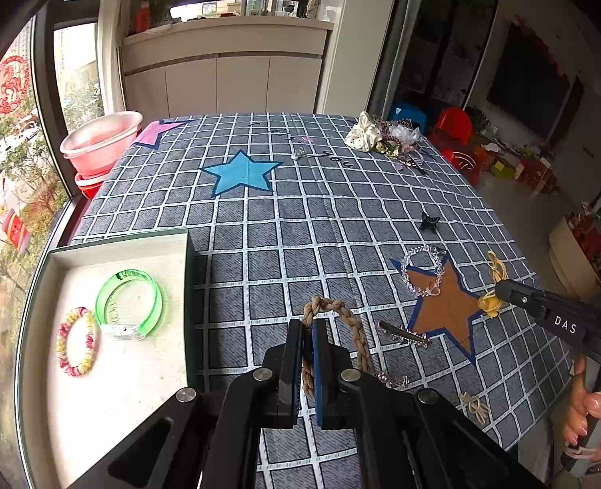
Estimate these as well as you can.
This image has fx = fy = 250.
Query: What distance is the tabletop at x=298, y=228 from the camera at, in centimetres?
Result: approx. 30 centimetres
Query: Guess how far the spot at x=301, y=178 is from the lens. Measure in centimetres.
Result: approx. 37 centimetres
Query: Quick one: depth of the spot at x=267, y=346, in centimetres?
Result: approx. 20 centimetres
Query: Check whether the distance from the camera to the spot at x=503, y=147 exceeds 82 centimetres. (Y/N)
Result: Y
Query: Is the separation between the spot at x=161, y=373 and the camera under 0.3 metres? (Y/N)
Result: Y
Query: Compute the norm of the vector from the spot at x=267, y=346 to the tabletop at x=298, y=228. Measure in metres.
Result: approx. 0.15 metres
